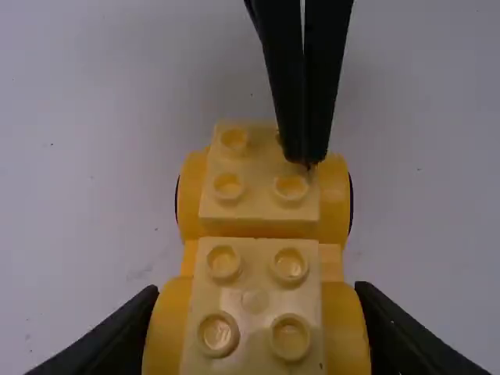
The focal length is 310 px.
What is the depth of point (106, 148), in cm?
14.9
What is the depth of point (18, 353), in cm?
10.4
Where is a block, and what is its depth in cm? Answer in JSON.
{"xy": [254, 323], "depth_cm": 7.2}
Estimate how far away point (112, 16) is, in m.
0.210
